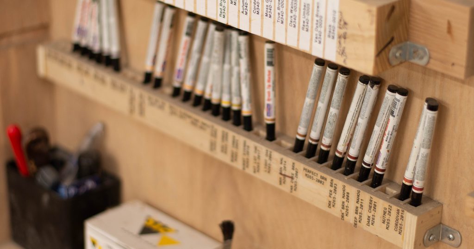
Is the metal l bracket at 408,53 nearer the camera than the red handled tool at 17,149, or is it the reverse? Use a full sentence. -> Of the metal l bracket at 408,53 and the red handled tool at 17,149, the camera is closer to the metal l bracket.
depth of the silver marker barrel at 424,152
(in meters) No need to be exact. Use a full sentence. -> By my estimate, the silver marker barrel at 424,152 is 1.2 m from the camera.
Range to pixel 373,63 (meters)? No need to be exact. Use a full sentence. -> The z-distance from the camera to pixel 373,63 is 1.1 m.
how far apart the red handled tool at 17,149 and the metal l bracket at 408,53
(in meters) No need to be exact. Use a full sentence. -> In the real scene, the red handled tool at 17,149 and the metal l bracket at 408,53 are separated by 0.8 m, point to point.
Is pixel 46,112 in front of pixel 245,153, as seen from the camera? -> no
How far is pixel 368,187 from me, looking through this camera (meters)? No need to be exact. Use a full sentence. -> Measured from the camera, pixel 368,187 is 1.2 m away.
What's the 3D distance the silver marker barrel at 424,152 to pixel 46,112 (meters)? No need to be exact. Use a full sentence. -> The estimated distance from pixel 46,112 to the silver marker barrel at 424,152 is 0.8 m.
